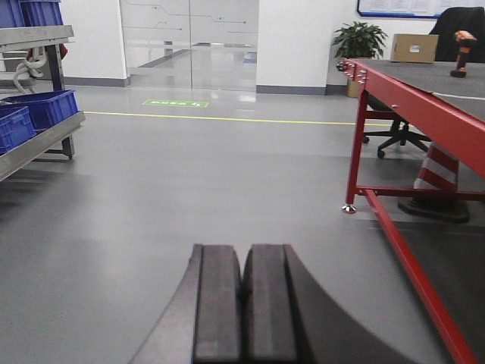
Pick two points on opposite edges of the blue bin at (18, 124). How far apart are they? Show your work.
Real size ≈ 20.3 cm
Endpoints: (18, 107), (18, 145)
Size in pixels = 145 - 107 = 38 px
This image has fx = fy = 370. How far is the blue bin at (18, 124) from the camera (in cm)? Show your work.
Depth = focal length * real size / size in pixels = 370 * 20.3 / 38 = 197.7 cm
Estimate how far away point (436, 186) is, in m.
2.008
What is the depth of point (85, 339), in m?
1.221
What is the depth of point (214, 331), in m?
0.083
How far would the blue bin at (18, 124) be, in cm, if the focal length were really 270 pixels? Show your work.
Depth = focal length * real size / size in pixels = 270 * 20.3 / 38 = 144.2 cm
